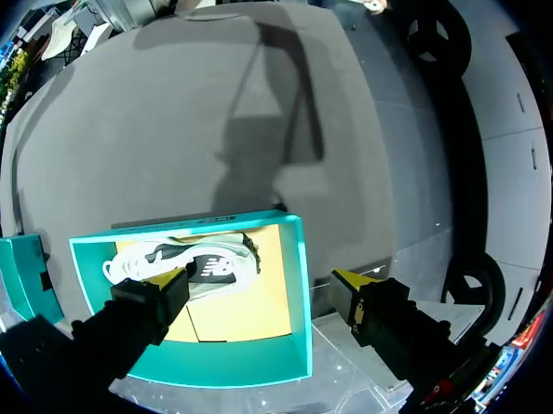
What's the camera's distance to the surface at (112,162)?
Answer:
Depth: 0.314 m.
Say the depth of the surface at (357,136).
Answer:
Looks like 0.399 m.
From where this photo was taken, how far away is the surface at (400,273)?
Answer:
1.355 m from the camera.
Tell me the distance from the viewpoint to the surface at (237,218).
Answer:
I'd say 0.282 m.
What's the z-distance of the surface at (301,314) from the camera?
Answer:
The depth is 0.268 m.
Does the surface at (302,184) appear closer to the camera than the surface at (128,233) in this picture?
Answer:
no
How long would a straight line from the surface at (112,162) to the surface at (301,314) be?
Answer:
They're about 0.479 m apart.
